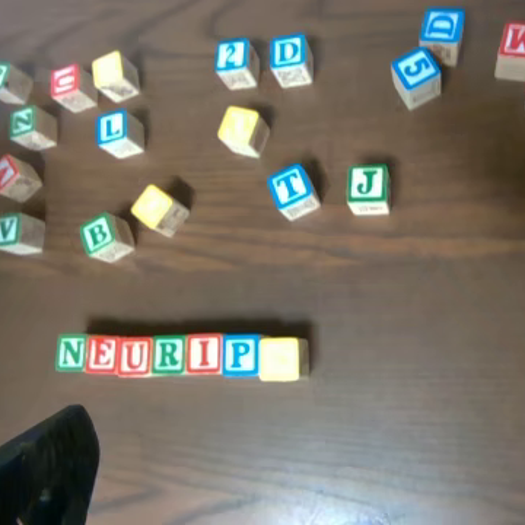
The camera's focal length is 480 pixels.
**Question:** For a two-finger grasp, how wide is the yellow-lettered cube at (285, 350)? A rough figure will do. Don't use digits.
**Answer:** Three centimetres

